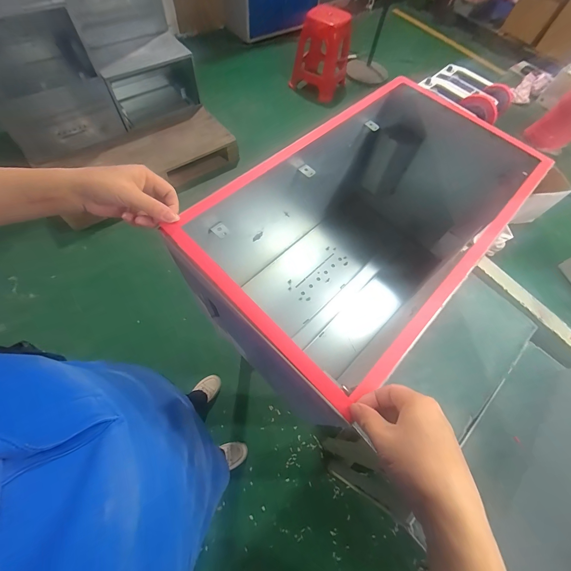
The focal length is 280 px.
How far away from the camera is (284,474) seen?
1110mm

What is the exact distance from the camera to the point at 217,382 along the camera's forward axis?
1.188 m

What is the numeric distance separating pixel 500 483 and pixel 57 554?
65.4cm

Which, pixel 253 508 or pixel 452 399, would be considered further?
pixel 253 508

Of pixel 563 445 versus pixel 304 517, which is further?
pixel 304 517

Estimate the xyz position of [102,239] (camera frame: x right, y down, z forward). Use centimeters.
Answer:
(-94.7, -23.8, 142.9)

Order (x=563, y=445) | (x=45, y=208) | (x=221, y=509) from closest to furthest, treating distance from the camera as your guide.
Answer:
1. (x=45, y=208)
2. (x=563, y=445)
3. (x=221, y=509)

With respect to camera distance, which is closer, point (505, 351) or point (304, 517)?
point (505, 351)

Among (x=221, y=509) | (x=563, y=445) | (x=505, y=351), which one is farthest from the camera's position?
(x=221, y=509)

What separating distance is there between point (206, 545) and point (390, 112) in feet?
4.626

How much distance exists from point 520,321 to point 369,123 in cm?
57.8

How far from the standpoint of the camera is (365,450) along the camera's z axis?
3.110 feet

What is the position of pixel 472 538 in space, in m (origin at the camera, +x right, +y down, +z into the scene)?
(0.099, 0.134, 0.147)

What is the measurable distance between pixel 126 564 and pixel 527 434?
2.217ft

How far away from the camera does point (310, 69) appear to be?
2.252 meters

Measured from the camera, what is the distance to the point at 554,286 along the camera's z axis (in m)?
0.717

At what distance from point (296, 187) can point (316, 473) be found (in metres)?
1.120

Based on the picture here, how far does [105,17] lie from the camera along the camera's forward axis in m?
1.442

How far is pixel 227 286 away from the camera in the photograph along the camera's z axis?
0.972ft

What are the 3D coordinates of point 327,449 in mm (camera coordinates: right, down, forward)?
(168, 654, 1102)

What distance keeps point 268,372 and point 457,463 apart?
1113mm

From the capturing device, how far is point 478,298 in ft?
2.233

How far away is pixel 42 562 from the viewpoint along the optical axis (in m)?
0.157
